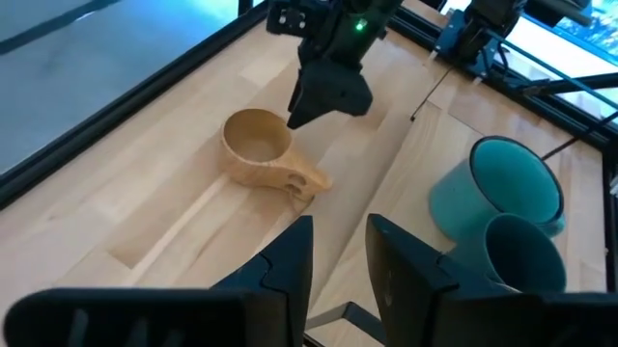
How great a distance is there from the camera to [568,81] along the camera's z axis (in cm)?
58.3

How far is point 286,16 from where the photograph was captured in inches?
11.57

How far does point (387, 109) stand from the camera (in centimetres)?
55.1

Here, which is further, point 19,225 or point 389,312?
point 19,225

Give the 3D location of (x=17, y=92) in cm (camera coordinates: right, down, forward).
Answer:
(-123.6, -35.8, 130.0)

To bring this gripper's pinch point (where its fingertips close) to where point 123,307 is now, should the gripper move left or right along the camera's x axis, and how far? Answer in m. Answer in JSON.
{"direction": "left", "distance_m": 0.031}

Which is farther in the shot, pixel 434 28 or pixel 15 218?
pixel 434 28

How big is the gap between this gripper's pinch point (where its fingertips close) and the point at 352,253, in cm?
25.5

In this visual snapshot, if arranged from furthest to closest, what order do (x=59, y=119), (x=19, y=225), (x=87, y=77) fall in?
(x=87, y=77)
(x=59, y=119)
(x=19, y=225)

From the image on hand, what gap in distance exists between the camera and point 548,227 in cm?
31.1

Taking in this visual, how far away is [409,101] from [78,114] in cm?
138.8

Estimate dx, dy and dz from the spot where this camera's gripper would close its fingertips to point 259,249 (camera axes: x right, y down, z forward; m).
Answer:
(-0.073, 0.067, 0.263)

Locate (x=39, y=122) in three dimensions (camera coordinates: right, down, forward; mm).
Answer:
(-1106, -220, 1252)

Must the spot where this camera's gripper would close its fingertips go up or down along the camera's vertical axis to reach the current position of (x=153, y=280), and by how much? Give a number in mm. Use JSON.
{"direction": "down", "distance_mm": 91}

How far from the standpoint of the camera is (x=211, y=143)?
0.429 metres

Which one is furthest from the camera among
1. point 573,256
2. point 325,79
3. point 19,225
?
point 573,256

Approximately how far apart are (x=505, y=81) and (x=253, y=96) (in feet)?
1.756

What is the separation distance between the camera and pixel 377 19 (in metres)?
0.296

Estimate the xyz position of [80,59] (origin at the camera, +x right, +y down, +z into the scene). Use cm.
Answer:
(-109.4, -55.8, 146.2)

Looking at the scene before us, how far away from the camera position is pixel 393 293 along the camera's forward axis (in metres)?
0.079

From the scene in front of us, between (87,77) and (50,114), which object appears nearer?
(50,114)

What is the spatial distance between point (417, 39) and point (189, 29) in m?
1.500

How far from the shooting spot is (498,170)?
0.378 meters

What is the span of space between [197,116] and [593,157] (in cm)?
76.9

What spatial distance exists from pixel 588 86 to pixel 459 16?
0.292m

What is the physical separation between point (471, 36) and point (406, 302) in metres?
0.702

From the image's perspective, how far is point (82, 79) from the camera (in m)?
1.409
